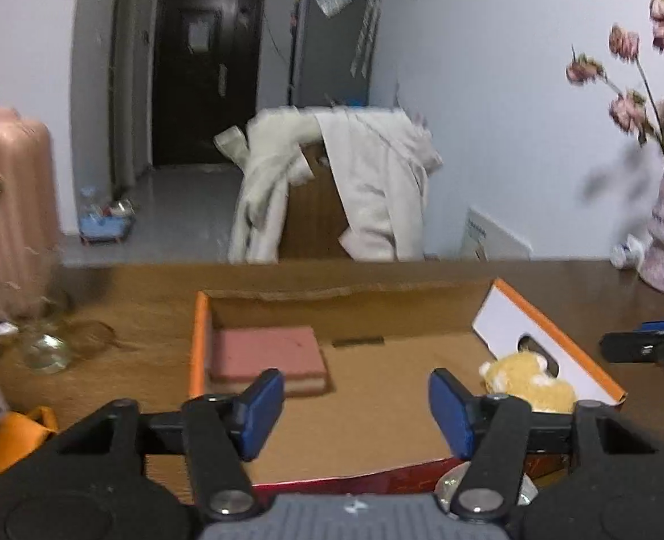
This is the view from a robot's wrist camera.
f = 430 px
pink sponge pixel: (268, 357)
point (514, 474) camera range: 6.5 centimeters
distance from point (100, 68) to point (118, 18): 81.9 centimeters
